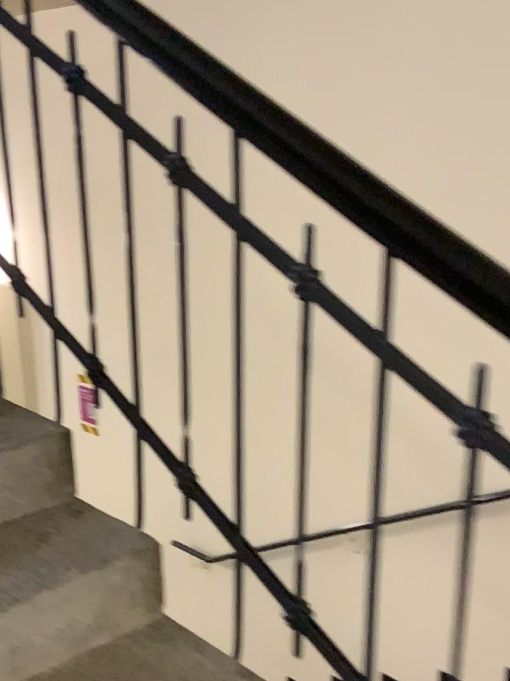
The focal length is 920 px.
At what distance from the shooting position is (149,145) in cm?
145

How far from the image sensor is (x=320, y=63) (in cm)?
372

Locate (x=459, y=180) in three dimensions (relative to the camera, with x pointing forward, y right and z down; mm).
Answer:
(3342, 719, -558)

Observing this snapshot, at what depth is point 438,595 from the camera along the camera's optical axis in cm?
374

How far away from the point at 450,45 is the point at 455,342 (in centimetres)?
104

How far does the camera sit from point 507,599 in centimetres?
344

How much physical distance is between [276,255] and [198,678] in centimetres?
72

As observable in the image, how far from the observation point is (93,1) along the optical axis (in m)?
1.64

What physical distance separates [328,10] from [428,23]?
0.49 metres

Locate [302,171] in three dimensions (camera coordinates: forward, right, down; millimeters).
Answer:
(1307, 66, -233)

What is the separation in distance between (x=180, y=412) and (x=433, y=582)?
239 cm

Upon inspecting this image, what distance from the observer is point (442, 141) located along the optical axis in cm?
336

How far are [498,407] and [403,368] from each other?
2209 mm

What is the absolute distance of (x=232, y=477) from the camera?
1660 millimetres

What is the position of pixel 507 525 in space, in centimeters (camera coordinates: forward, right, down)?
(343, 94, 69)

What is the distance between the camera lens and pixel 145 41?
1557 millimetres

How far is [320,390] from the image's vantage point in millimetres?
3786

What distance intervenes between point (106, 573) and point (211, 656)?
244 mm
